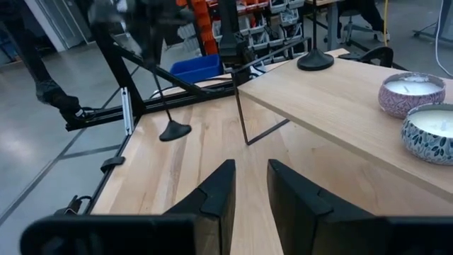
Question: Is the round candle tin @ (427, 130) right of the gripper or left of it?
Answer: Right

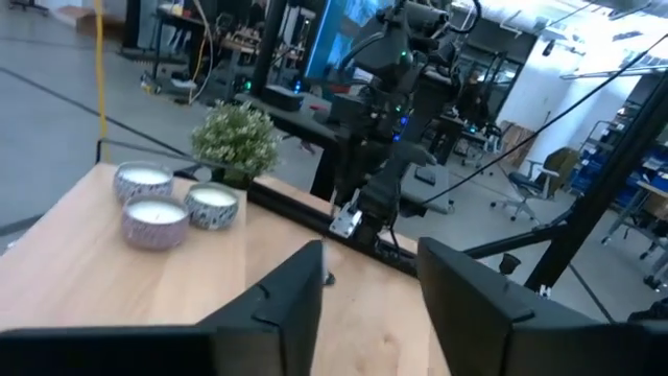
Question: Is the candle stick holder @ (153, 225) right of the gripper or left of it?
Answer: Left

